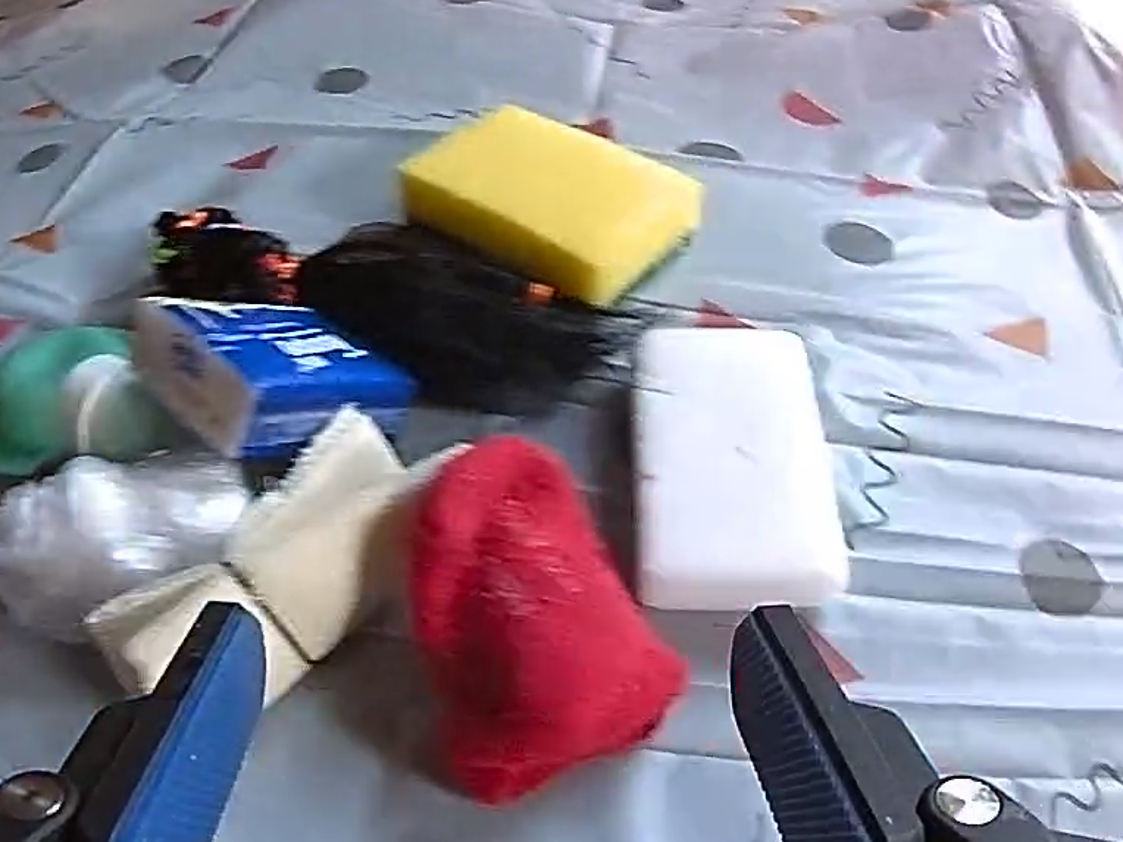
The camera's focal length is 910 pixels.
Carrying the blue tissue pack to the white sponge block seen at column 741, row 531 means a horizontal move to the right in the frame.
Sliding the red fuzzy cloth seen at column 546, row 663 over to the yellow sponge would move it in the image in this vertical direction: up.
In this photo, the way the blue tissue pack must go, left or right, to reach the yellow sponge is right.
